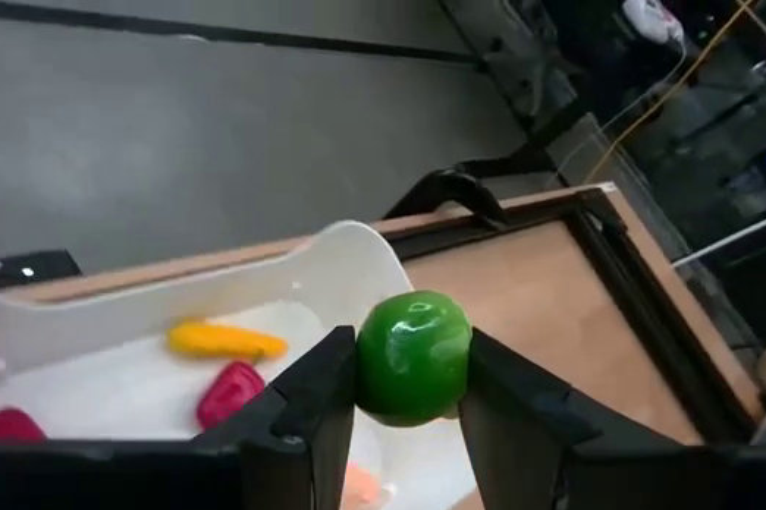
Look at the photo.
the small green round fruit width, estimated ... 22 mm
direct distance the bin at pixel [109, 365]–the small green round fruit at pixel [413, 356] ... 192 mm
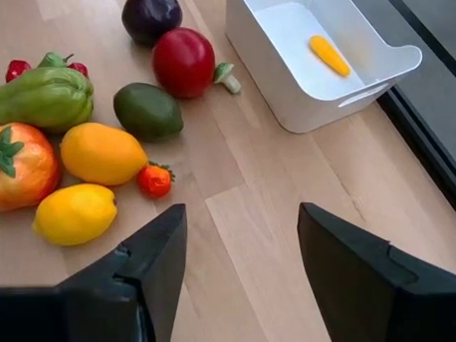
the apple width, estimated ... 65 mm
direct distance the apple at pixel [183, 60]–the white bin at pixel [313, 52] ... 179 mm
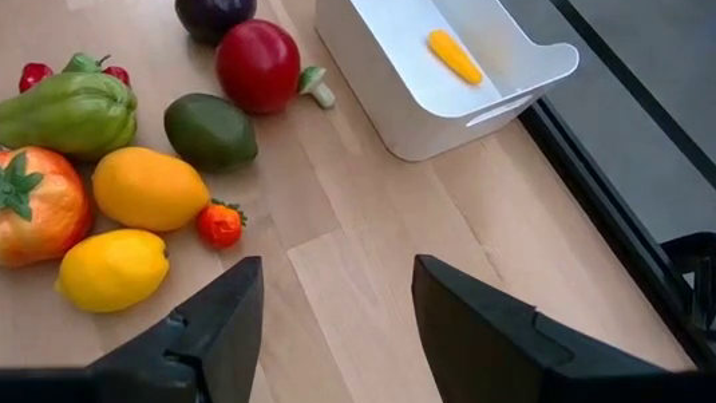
the red apple width, estimated ... 66 mm
